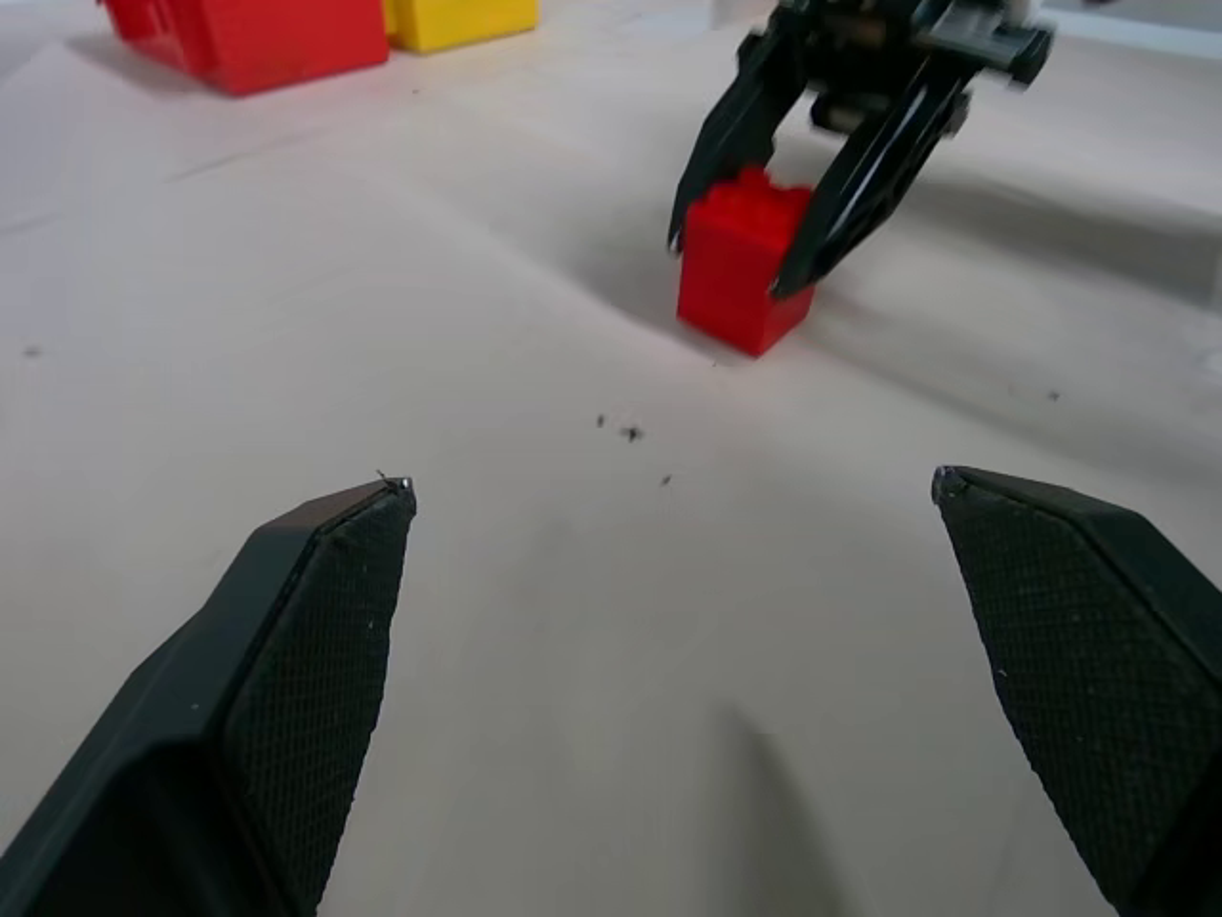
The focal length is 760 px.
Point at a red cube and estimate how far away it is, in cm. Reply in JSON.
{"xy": [743, 285], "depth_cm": 20.8}
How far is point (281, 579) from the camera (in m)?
0.069
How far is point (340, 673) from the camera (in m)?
0.074
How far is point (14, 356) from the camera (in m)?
0.207
